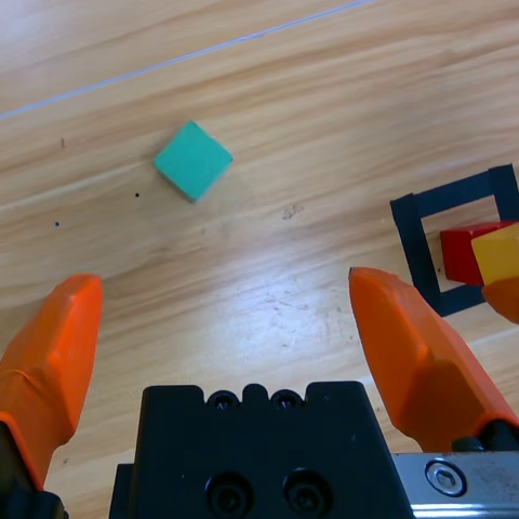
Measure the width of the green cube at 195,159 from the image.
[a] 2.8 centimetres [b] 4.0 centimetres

[b] 4.0 centimetres

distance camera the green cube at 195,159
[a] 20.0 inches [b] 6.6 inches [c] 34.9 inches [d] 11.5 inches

[d] 11.5 inches

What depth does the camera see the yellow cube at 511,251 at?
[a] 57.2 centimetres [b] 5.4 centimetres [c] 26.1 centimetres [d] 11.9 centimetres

[c] 26.1 centimetres

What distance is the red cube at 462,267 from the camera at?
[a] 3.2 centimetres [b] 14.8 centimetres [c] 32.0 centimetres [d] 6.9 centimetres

[c] 32.0 centimetres

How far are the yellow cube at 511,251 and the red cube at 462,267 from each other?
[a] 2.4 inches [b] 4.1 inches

[a] 2.4 inches

